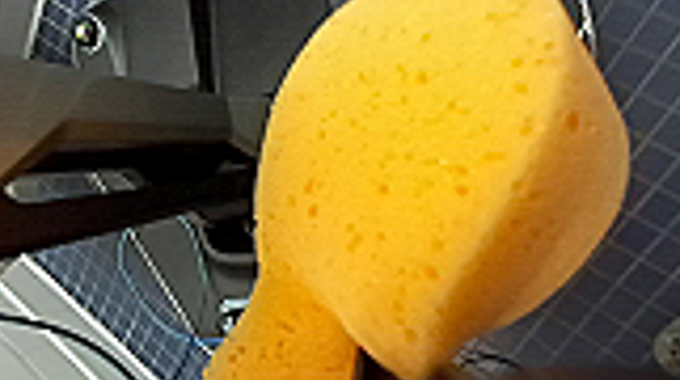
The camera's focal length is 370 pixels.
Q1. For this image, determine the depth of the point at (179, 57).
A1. 48.0 cm

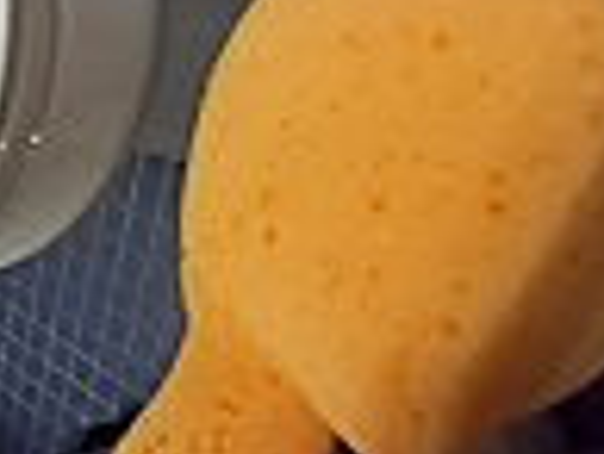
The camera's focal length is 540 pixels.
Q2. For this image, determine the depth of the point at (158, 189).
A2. 75.9 cm

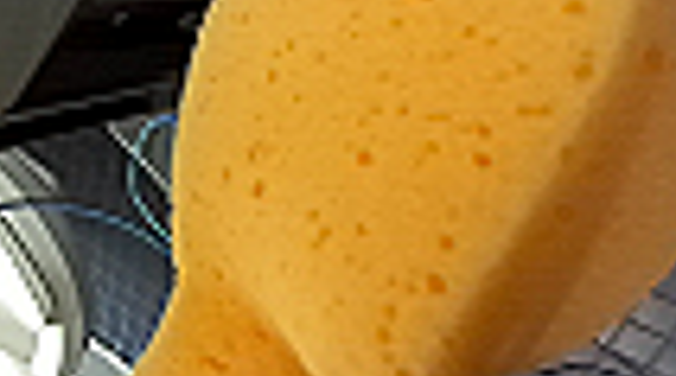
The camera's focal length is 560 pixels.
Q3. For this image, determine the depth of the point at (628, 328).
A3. 78.2 cm

